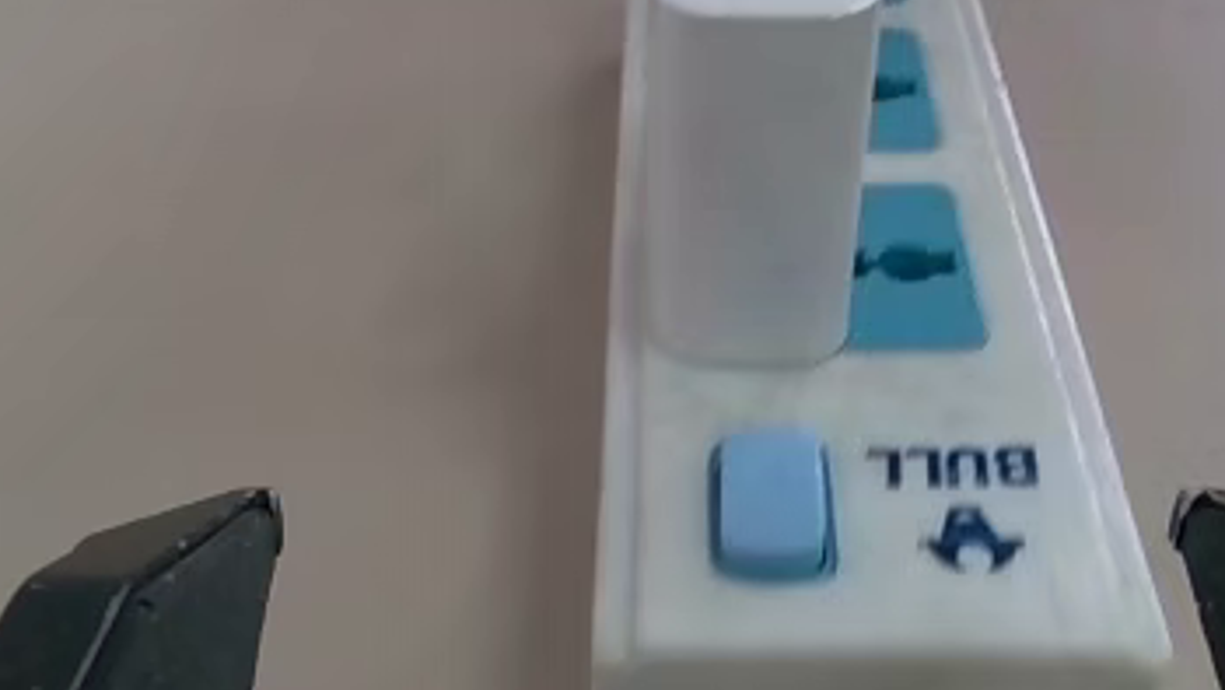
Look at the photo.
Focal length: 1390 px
### To shove the power strip toward the middle of the image, which side of it do you press on, left or right?
right

### Pushing the power strip rightward: does that bring it nearer the image centre?
no

